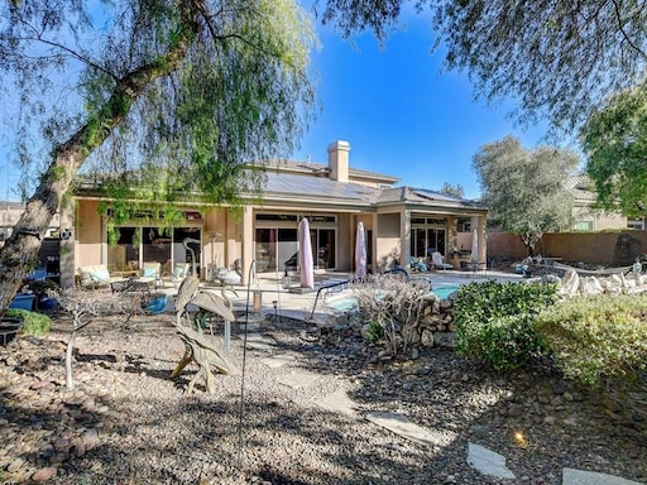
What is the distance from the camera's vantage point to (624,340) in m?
3.29

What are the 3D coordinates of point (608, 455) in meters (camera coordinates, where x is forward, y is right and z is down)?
(3.34, 2.65, 1.98)

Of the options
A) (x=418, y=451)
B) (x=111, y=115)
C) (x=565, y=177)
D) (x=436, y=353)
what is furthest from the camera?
(x=565, y=177)

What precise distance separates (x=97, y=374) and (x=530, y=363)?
5.64 meters

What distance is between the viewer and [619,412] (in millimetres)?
3989

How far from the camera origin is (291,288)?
12.5 m

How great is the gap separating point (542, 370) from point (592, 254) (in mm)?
18934

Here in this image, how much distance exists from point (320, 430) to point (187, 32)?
19.0 ft

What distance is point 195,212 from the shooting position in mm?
15445

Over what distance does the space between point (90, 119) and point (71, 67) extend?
54.9 inches

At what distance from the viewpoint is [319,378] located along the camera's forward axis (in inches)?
215

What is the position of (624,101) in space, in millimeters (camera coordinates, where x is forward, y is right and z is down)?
(5355, 4612, -2152)

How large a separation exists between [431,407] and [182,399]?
288cm

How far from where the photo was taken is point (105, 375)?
5.05 metres

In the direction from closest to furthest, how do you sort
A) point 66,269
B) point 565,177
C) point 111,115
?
point 111,115 → point 66,269 → point 565,177

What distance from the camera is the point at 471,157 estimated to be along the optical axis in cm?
2347

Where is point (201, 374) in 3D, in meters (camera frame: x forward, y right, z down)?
(4.75, -1.46, 1.60)

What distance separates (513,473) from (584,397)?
1.83 m

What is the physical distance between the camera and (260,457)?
3356mm

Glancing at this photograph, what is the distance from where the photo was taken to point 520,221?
63.7ft

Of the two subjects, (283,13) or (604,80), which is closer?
(604,80)

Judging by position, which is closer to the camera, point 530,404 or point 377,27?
point 530,404
